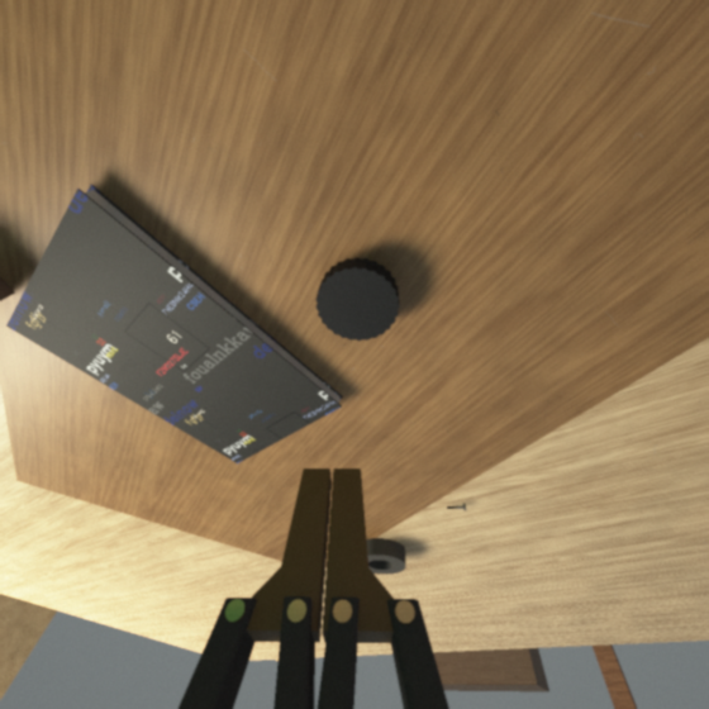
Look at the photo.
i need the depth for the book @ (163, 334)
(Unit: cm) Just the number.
22.1
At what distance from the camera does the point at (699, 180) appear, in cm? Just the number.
15.1
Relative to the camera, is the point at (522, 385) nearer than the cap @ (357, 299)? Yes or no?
No
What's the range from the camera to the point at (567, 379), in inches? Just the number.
9.0
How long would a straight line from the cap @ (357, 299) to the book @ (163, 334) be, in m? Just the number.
0.134
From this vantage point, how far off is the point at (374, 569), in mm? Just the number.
425
